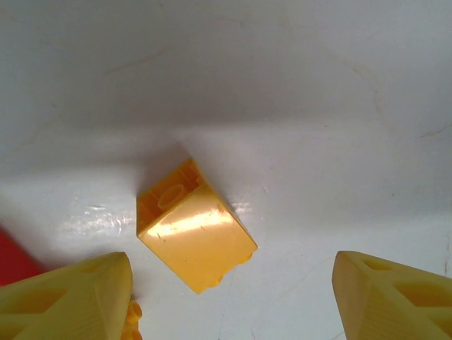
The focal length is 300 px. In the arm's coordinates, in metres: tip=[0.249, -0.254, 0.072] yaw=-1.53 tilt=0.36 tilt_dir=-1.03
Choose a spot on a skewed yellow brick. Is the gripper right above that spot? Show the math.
Skewed yellow brick: pixel (196, 232)
Where the gripper would land: (212, 231)
Error right in the picture ~ -0.006 m
Error up in the picture ~ 0.000 m
Picture right, in the arm's axes = (cos(yaw), sin(yaw)) = (cos(-1.53), sin(-1.53)) = (0.041, -0.999)
Picture up, in the arm's axes = (-sin(yaw), cos(yaw)) = (0.999, 0.041)
Move = error right * picture right + error up * picture up = -0.006 * (0.041, -0.999) + 0.000 * (0.999, 0.041) = (0.000, 0.006) m
Goal = tip + move = (0.249, -0.254) + (0.000, 0.006) = (0.249, -0.248) m
Length of the move = sqrt(0.000**2 + 0.006**2) = 0.006 m
Lined up (within 0.02 m)? 0.006 < 0.02, so yes
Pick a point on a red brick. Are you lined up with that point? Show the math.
Red brick: pixel (4, 257)
Where the gripper would land: (212, 231)
Error right in the picture ~ -0.077 m
Error up in the picture ~ -0.008 m
Picture right, in the arm's axes = (cos(yaw), sin(yaw)) = (cos(-1.53), sin(-1.53)) = (0.041, -0.999)
Picture up, in the arm's axes = (-sin(yaw), cos(yaw)) = (0.999, 0.041)
Move = error right * picture right + error up * picture up = -0.077 * (0.041, -0.999) + (-0.008) * (0.999, 0.041) = (-0.011, 0.077) m
Goal = tip + move = (0.249, -0.254) + (-0.011, 0.077) = (0.238, -0.177) m
Length of the move = sqrt((-0.011)**2 + 0.077**2) = 0.078 m
Lined up (within 0.02 m)? 0.078 >= 0.02, so no
